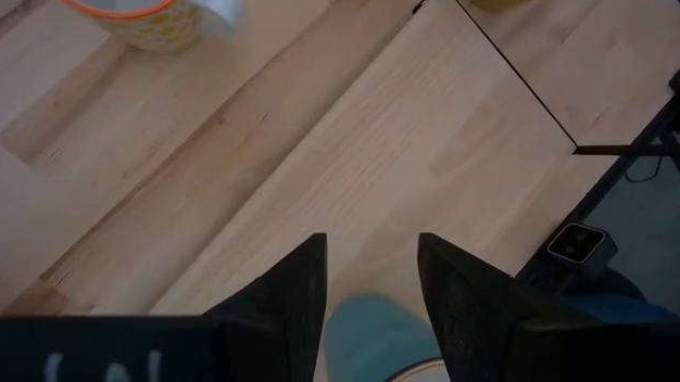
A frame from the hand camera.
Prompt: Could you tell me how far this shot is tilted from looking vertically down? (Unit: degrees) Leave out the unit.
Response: 15

